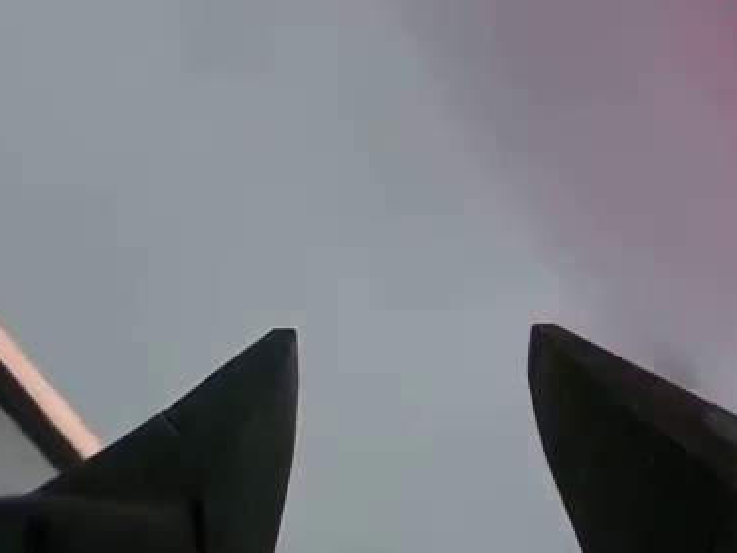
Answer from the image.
**What's the 3D distance the point at (x=552, y=40) to the table seen at (x=409, y=354)?**
The distance is about 13.2cm.

**Check whether the distance from the camera to the table seen at (x=409, y=354) exceeds 10cm.**
Yes

**How far off is the point at (x=4, y=281) from whoever took this picture?**
Somewhere near 30.8cm.

**Camera distance of the point at (x=151, y=243)?**
I'd estimate 28.0cm.

**From the camera's point of view, is the point at (x=552, y=40) more than 10cm away?**
Yes

**The point at (x=477, y=267): more than 11cm from the lens or not?**
Yes

**Find the depth of the point at (x=309, y=249).**
I'd say 26.3cm.

